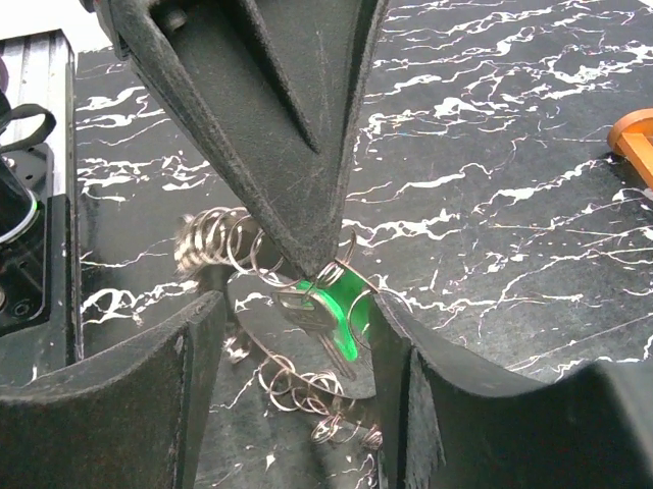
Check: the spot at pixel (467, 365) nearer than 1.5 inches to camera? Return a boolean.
False
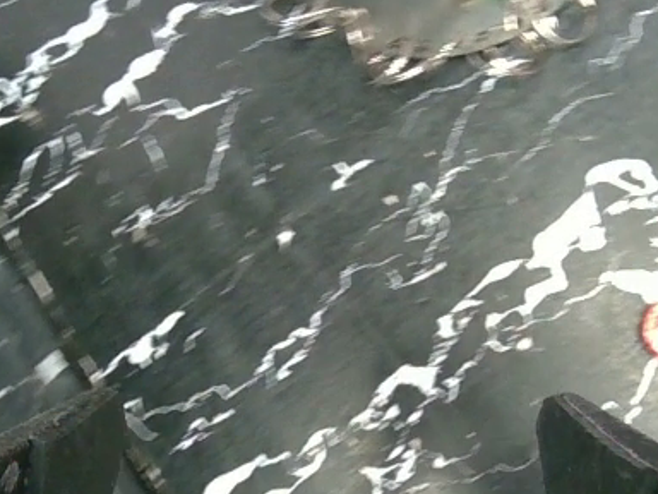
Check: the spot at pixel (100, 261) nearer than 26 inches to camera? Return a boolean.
True
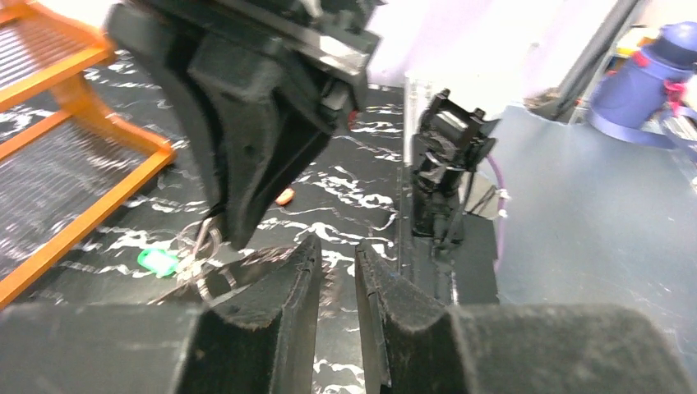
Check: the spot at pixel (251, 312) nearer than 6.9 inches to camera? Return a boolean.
True
